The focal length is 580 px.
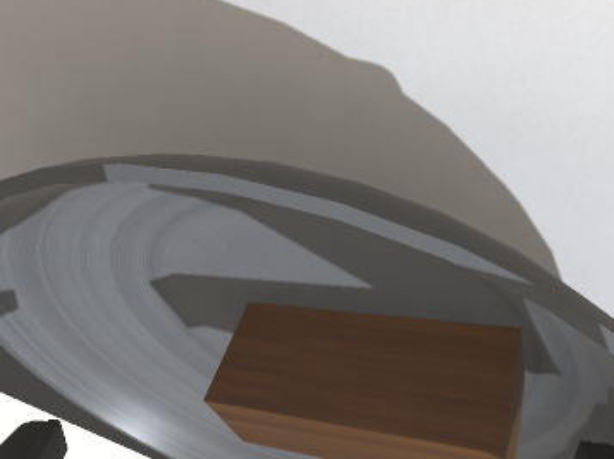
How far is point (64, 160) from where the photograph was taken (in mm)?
135

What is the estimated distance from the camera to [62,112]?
12.2 centimetres

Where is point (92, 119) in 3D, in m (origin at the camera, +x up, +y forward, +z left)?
(0.022, 0.120, 0.043)

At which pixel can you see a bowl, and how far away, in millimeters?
[186,275], 149 millimeters

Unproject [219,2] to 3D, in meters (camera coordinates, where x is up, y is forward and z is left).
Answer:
(0.034, 0.090, 0.013)

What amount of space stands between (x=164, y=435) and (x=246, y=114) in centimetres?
12.4

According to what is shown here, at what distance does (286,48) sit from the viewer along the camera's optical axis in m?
0.09

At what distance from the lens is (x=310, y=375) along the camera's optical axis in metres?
0.12

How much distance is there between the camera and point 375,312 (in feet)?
0.44

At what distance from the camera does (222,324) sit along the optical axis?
164mm

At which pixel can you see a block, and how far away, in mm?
[377, 392], 117 mm

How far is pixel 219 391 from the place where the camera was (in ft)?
0.43

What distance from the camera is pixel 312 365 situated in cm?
12.7
